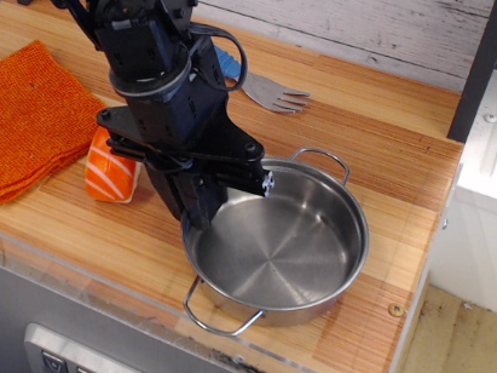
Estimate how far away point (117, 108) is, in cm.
40.6
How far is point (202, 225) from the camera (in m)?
0.410
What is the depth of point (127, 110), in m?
0.403
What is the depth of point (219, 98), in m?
0.385
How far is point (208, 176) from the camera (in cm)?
38.2
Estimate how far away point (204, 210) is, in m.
0.394
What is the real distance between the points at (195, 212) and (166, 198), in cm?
1.9
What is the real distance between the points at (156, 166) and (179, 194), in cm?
2.8
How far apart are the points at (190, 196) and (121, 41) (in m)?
0.101
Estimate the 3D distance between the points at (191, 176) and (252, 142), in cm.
3.8
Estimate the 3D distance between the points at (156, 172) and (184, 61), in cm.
7.3
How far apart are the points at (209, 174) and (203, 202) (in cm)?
1.6
